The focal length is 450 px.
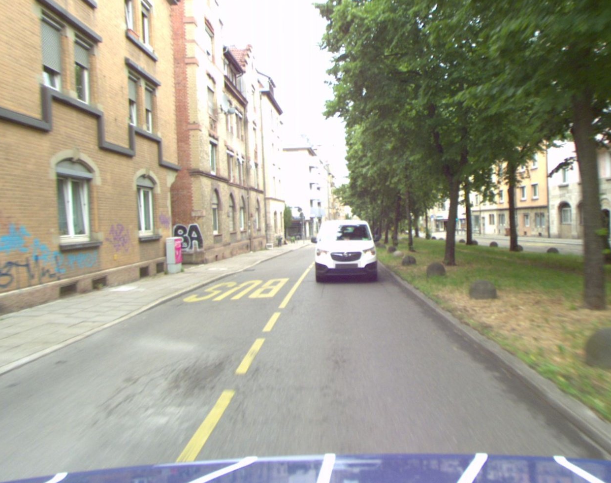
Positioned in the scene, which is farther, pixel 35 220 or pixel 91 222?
pixel 91 222

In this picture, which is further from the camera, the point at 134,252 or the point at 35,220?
the point at 134,252

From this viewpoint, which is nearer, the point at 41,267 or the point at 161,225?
the point at 41,267

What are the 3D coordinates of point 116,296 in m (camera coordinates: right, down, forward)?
(-4.94, 1.43, 12.18)

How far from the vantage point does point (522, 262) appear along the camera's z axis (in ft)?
53.0

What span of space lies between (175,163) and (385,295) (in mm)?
11540

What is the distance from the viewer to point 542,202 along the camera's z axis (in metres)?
39.9

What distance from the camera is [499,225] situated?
53.0 metres

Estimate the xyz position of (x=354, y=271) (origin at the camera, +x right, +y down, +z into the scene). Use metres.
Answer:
(1.51, 0.88, 13.27)

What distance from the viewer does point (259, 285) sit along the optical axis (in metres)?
14.0

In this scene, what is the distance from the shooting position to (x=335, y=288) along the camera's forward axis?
41.4 feet

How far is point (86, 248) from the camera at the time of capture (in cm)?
1194

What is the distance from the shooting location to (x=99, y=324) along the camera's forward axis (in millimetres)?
8890

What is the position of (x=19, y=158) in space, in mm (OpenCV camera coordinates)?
(-5958, -1748, 9729)

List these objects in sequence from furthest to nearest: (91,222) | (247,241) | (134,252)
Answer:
(247,241)
(134,252)
(91,222)

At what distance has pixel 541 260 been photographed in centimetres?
1550

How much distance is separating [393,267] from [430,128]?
19.6ft

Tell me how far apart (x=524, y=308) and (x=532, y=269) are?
19.8ft

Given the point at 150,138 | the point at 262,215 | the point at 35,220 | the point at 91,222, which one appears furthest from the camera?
the point at 262,215

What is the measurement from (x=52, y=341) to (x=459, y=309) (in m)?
6.99

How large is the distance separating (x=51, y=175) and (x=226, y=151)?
53.5ft

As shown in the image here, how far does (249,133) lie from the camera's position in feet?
110

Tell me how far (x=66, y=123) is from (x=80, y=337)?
594cm
